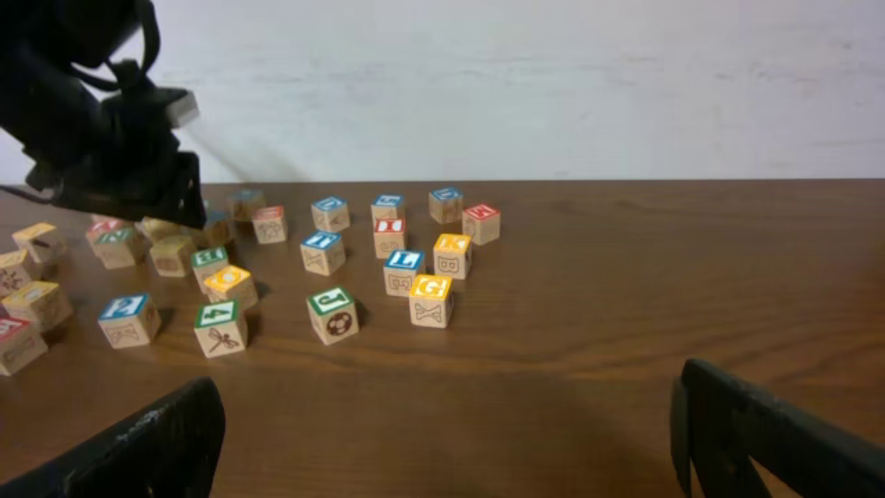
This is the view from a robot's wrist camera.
Q: I need the width of the pale block at pixel (x=329, y=305). Answer in cm. Format: JSON
A: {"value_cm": 4}
Q: Can you tell how far the pale block at pixel (x=329, y=305) is from the camera? Answer in cm. Format: JSON
A: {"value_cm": 34}
